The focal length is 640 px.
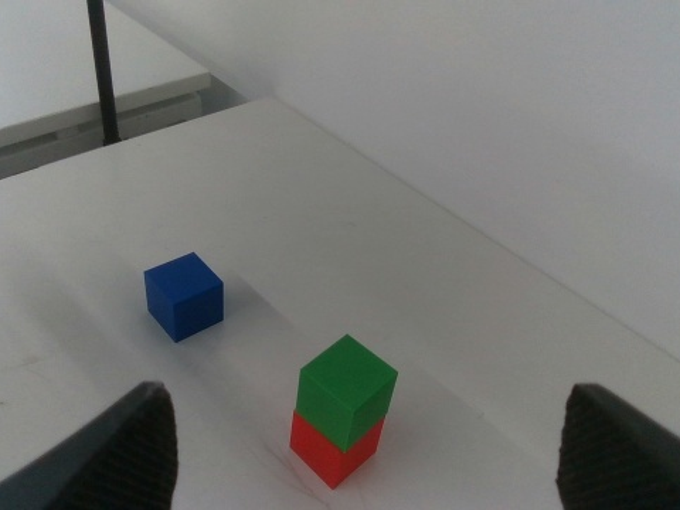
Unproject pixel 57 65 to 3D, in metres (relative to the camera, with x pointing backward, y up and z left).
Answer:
(-0.888, 0.261, 0.390)

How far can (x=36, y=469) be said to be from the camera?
0.084 m

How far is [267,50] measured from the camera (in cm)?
90.6

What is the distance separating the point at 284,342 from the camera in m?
0.600

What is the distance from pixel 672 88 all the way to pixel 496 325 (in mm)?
266

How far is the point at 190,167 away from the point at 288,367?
321mm

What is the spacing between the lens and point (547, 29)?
1.987 ft

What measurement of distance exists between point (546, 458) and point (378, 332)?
0.609 ft

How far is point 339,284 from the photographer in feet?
2.190

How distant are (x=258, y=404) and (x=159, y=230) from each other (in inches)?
9.70

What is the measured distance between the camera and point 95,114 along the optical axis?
840 mm

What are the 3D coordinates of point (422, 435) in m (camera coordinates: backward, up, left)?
(-0.545, -0.153, -0.070)

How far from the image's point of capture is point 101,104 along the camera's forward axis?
81.7 centimetres

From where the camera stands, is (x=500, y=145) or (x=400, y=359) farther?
(x=500, y=145)

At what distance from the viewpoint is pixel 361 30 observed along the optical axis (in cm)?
76.5

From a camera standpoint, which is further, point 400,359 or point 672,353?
point 672,353

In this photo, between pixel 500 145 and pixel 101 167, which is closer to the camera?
pixel 500 145

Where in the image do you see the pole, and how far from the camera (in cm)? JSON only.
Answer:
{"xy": [102, 64], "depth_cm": 78.3}
